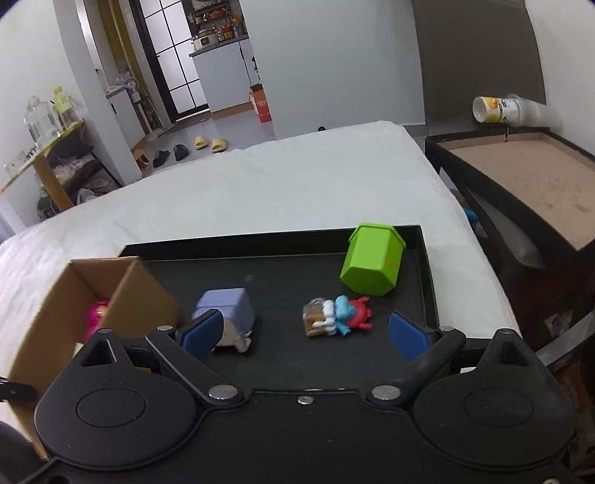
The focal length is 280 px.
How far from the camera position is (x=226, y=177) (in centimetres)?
46.5

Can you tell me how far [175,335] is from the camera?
88 millimetres

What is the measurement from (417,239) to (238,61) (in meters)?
2.385

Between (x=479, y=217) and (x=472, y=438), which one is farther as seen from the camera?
(x=479, y=217)

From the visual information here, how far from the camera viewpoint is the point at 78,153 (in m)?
1.149

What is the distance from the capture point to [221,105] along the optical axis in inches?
87.21

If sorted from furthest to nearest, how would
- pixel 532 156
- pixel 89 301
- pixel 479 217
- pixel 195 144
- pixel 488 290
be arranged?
pixel 195 144 → pixel 532 156 → pixel 479 217 → pixel 89 301 → pixel 488 290

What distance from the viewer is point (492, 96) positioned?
17.70 inches

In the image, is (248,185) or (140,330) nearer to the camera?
(140,330)

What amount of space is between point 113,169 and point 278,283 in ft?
5.568

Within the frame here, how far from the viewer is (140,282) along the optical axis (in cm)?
19.2

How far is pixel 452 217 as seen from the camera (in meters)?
0.283

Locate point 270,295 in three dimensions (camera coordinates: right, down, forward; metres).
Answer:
(-0.034, 0.047, 0.260)

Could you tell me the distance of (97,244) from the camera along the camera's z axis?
1.384 feet

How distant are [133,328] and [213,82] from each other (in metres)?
2.492

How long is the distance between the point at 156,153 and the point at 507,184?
7.015ft

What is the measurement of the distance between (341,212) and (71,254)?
1.801ft

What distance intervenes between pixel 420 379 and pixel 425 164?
1.234ft

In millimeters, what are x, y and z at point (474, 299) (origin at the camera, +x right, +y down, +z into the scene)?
(146, 46, 204)

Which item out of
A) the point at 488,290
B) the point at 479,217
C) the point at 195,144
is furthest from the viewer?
the point at 195,144

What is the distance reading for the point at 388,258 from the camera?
213mm

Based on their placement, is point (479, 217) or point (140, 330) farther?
point (479, 217)

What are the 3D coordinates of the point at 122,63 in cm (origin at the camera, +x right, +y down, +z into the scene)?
(-195.5, -195.2, 197.1)
